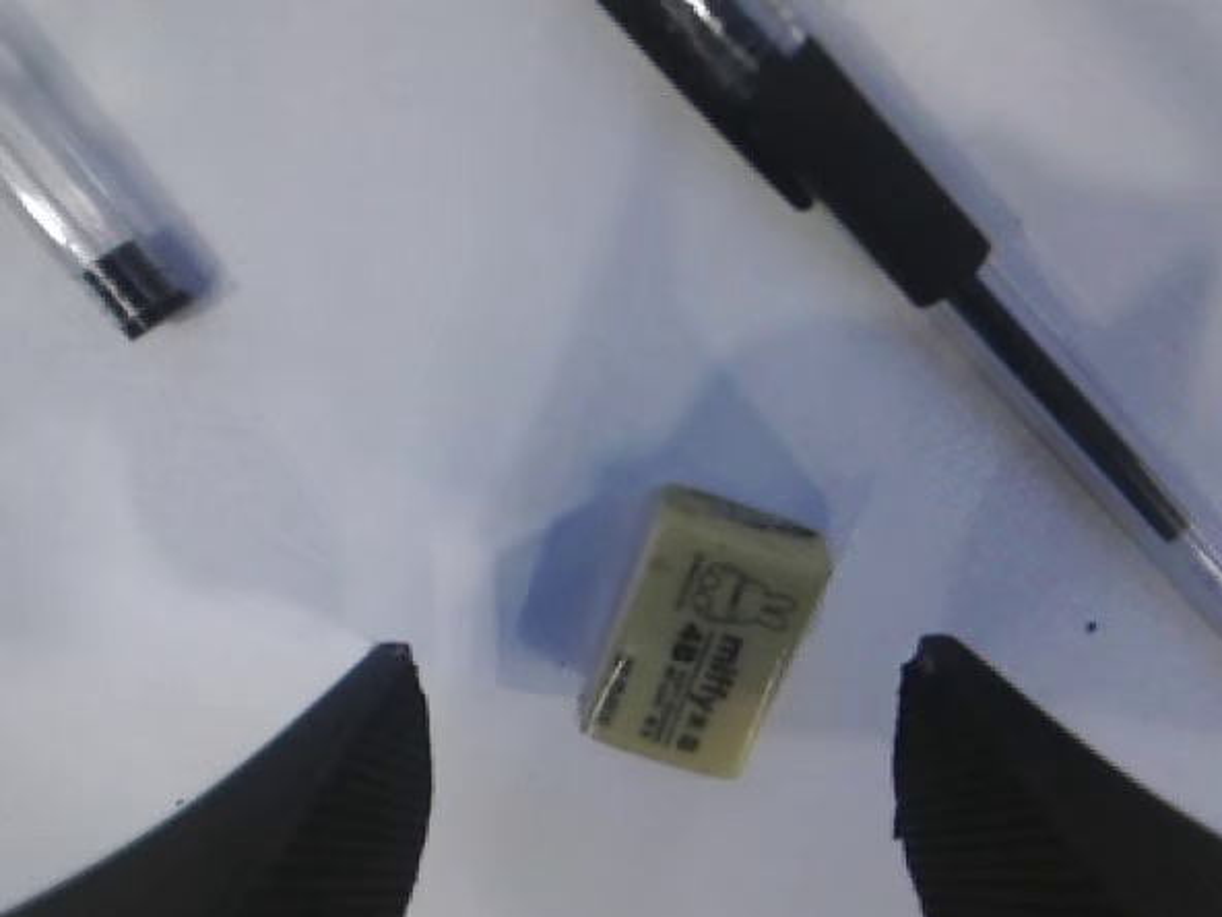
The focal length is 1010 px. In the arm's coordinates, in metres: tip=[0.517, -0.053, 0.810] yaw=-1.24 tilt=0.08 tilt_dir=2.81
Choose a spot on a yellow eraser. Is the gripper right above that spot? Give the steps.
Yellow eraser: at (727, 583)
Going straight down, the gripper lands at: (655, 656)
Error right in the image ≈ 0.009 m
Error up in the image ≈ 0.010 m
Image right, in the arm's axes = (cos(yaw), sin(yaw)) = (cos(-1.24), sin(-1.24)) = (0.325, -0.946)
Image up, in the arm's axes = (-sin(yaw), cos(yaw)) = (0.946, 0.325)
Move = error right × image right + error up × image up = 0.009 × (0.325, -0.946) + 0.010 × (0.946, 0.325) = (0.012, -0.005) m
Target = tip + move = (0.517, -0.053) + (0.012, -0.005) = (0.529, -0.058) m
Length of the move = √(0.012² + (-0.005)²) = 0.013 m
Lined up (within 0.02 m)? 0.013 < 0.02, so yes
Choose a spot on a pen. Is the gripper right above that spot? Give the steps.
Pen: at (750, 67)
Going straight down, the gripper lands at: (655, 656)
Error right in the image ≈ 0.009 m
Error up in the image ≈ 0.066 m
Image right, in the arm's axes = (cos(yaw), sin(yaw)) = (cos(-1.24), sin(-1.24)) = (0.325, -0.946)
Image up, in the arm's axes = (-sin(yaw), cos(yaw)) = (0.946, 0.325)
Move = error right × image right + error up × image up = 0.009 × (0.325, -0.946) + 0.066 × (0.946, 0.325) = (0.065, 0.013) m
Target = tip + move = (0.517, -0.053) + (0.065, 0.013) = (0.582, -0.040) m
Length of the move = √(0.065² + 0.013²) = 0.066 m
Lined up (within 0.02 m)? 0.066 ≥ 0.02, so no
